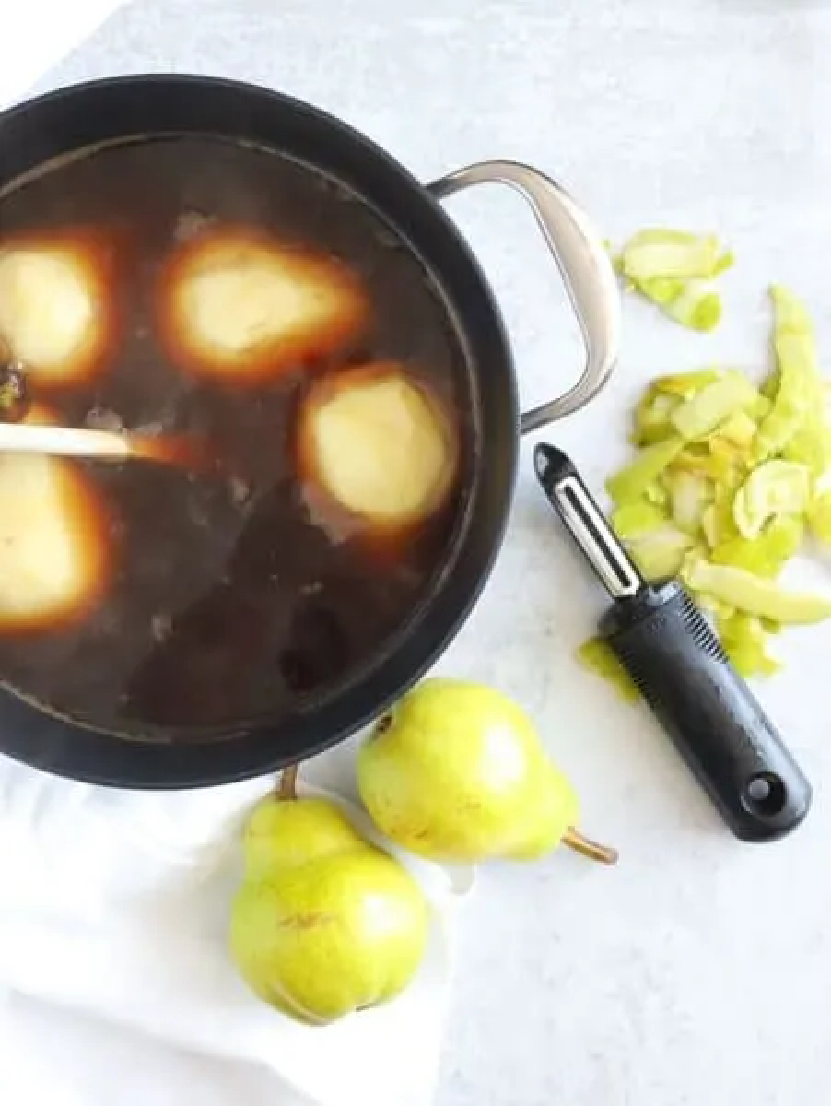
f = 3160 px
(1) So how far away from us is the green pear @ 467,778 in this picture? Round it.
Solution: Relative to the camera, the green pear @ 467,778 sits at a depth of 124 cm.
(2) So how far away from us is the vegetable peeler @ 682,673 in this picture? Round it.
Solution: Relative to the camera, the vegetable peeler @ 682,673 sits at a depth of 128 cm.
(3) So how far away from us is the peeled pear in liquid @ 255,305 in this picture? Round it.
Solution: Relative to the camera, the peeled pear in liquid @ 255,305 sits at a depth of 121 cm.
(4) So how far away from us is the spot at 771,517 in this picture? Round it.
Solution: Relative to the camera, the spot at 771,517 sits at a depth of 130 cm.
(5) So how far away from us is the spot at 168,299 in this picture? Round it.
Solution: Relative to the camera, the spot at 168,299 sits at a depth of 122 cm.
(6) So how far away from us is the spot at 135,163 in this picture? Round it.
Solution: Relative to the camera, the spot at 135,163 sits at a depth of 122 cm.
